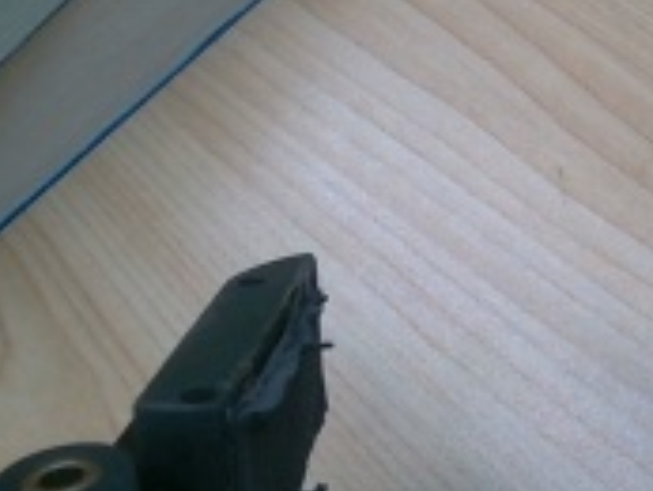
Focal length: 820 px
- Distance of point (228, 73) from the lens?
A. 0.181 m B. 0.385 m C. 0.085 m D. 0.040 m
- A. 0.181 m
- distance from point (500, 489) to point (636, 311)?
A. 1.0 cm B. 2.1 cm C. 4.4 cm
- C. 4.4 cm
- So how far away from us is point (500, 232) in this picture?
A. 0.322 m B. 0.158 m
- B. 0.158 m
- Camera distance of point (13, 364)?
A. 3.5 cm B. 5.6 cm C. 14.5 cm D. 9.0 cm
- C. 14.5 cm
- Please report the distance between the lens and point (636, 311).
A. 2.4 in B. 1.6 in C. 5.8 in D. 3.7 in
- C. 5.8 in
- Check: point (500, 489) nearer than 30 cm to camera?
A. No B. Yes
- B. Yes
